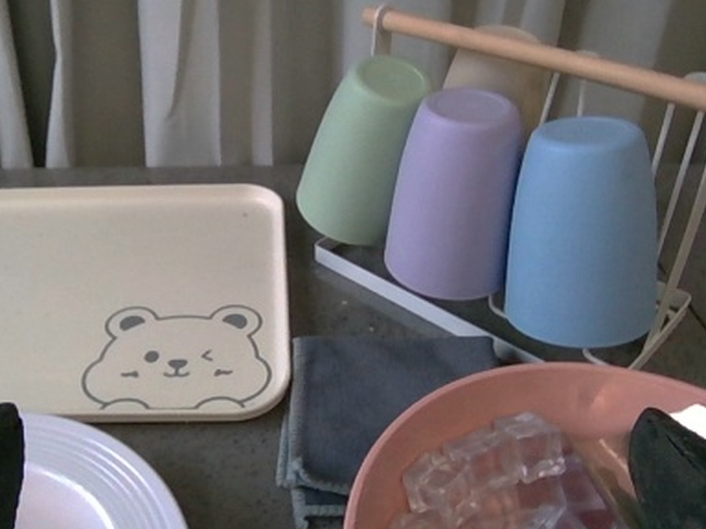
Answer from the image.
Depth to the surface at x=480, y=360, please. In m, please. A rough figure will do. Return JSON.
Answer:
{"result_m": 0.44}
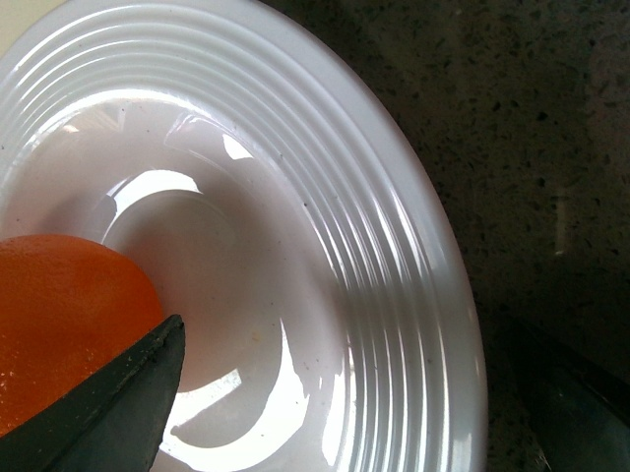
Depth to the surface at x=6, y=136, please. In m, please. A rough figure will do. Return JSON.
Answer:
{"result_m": 0.14}
